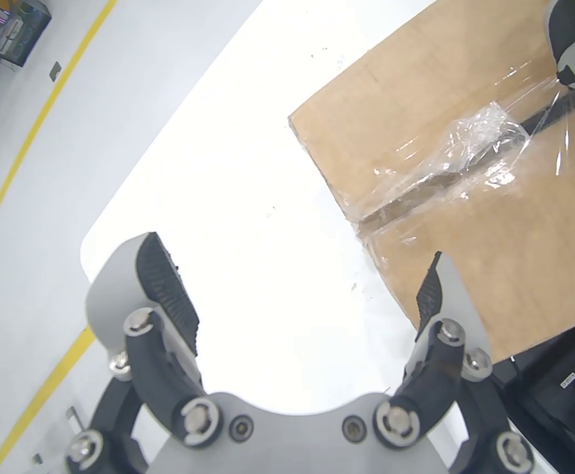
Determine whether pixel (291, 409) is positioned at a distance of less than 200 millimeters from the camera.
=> no
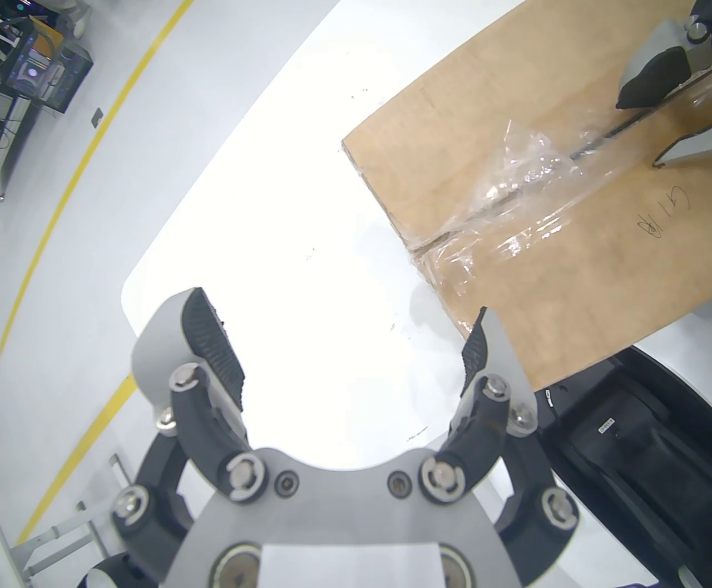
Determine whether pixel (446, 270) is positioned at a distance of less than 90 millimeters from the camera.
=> no
